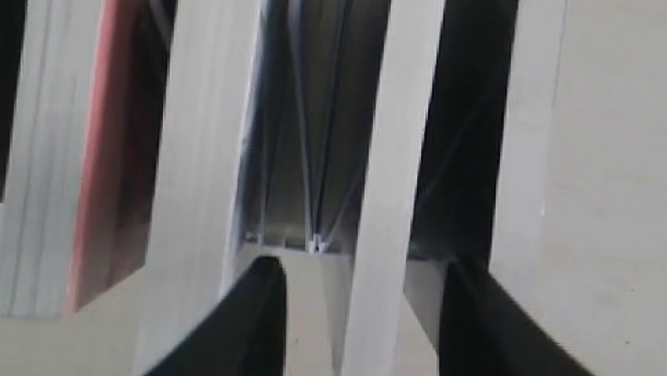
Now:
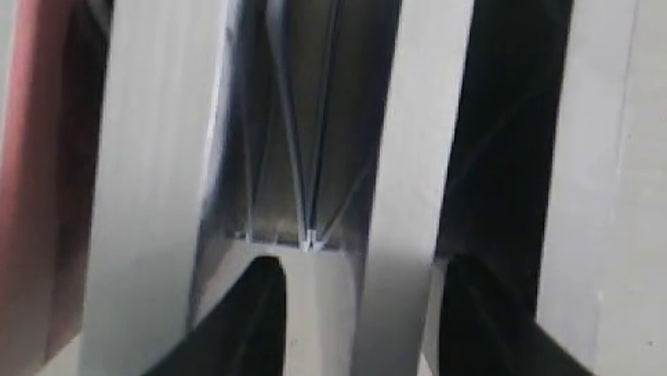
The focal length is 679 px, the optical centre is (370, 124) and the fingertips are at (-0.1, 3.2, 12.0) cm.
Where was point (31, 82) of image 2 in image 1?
[111, 61]
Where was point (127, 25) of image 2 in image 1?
[188, 7]
